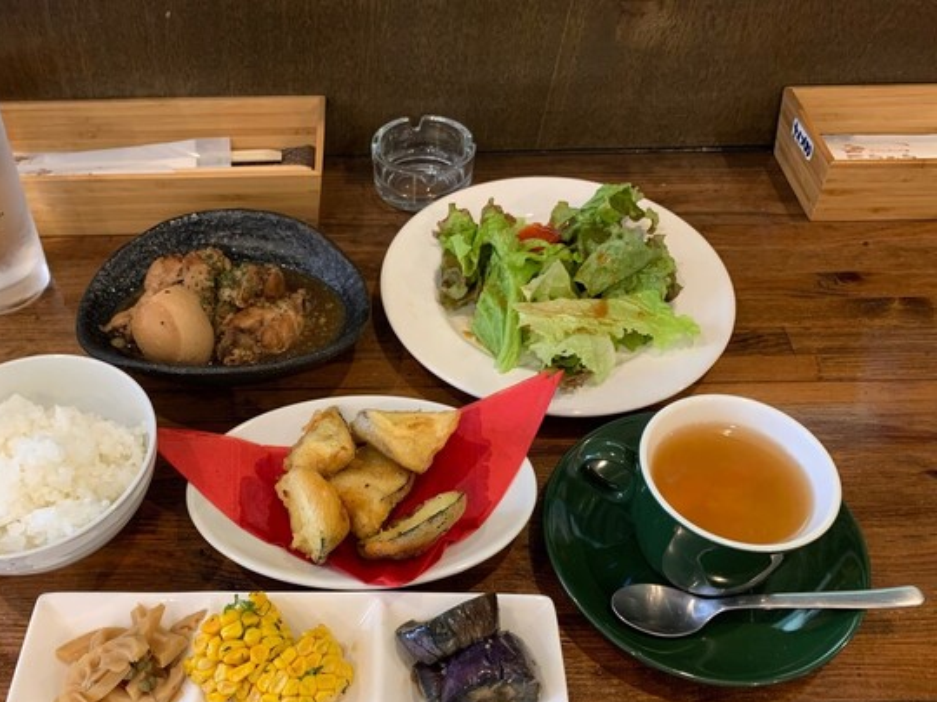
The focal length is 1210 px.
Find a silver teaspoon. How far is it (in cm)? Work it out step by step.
Location: (703, 609)
Edge pixels: (612, 609), (922, 595)
Size in the image = √((922 − 612)² + (609 − 595)²) = 310 px
Real size ≈ 14.1 cm
Distance from the camera = focal length × real size / size in the image = 1210 × 14.1 / 310 = 55.0 cm
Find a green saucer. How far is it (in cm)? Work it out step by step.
Location: (730, 636)
Edge pixels: (543, 525), (845, 643)
Size in the image = √((845 − 543)² + (643 − 525)²) = 324 px
Real size ≈ 15.1 cm
Distance from the camera = focal length × real size / size in the image = 1210 × 15.1 / 324 = 56.4 cm
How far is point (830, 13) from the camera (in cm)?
76.5
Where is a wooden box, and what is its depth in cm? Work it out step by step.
Location: (174, 186)
Edge pixels: (18, 152), (320, 152)
Size in the image = 320 − 18 = 302 px
Real size ≈ 19.2 cm
Distance from the camera = focal length × real size / size in the image = 1210 × 19.2 / 302 = 76.9 cm
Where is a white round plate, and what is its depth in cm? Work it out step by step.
Location: (478, 365)
Edge pixels: (381, 278), (729, 331)
Size in the image = √((729 − 381)² + (331 − 278)²) = 352 px
Real size ≈ 20.0 cm
Distance from the camera = focal length × real size / size in the image = 1210 × 20.0 / 352 = 68.8 cm
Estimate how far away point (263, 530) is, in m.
0.587
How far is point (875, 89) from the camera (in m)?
0.789
